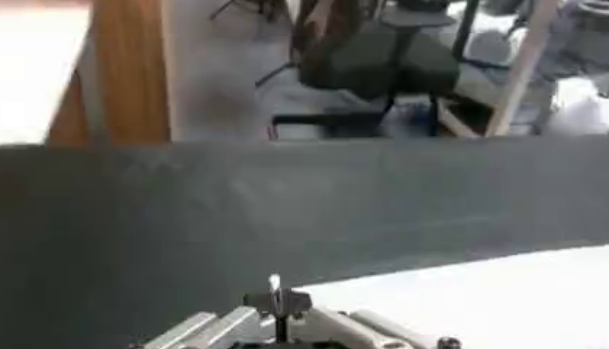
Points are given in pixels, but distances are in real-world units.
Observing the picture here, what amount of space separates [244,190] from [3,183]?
21.7 cm

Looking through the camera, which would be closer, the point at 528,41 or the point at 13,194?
the point at 13,194

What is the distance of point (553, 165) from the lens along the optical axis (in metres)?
0.518

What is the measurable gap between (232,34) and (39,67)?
2.713m

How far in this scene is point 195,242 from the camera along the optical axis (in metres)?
0.375

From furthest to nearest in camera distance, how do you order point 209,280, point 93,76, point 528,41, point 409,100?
point 409,100 → point 528,41 → point 93,76 → point 209,280

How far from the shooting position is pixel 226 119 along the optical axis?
233.1cm

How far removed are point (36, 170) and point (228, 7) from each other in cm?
348.7

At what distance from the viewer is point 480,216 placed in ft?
1.444

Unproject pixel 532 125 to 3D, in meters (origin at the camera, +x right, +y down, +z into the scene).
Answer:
(1.001, -0.217, 2.234)

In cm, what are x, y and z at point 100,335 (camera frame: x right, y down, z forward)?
(-13.4, 10.5, 29.8)

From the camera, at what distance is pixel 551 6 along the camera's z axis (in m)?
1.765

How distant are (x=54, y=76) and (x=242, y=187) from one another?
36.9 cm

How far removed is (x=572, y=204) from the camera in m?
0.467

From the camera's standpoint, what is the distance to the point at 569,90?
217.6 centimetres

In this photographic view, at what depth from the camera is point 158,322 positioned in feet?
1.024

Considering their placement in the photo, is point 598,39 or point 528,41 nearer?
point 528,41

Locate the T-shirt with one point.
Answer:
[561, 316]
